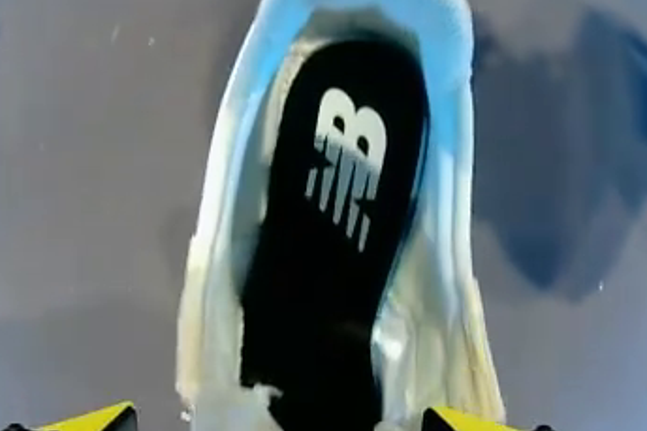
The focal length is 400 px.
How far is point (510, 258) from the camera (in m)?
0.19
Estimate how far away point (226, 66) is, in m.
0.17
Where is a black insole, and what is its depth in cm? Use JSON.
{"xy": [356, 110], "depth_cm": 13.4}
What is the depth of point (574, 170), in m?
0.17
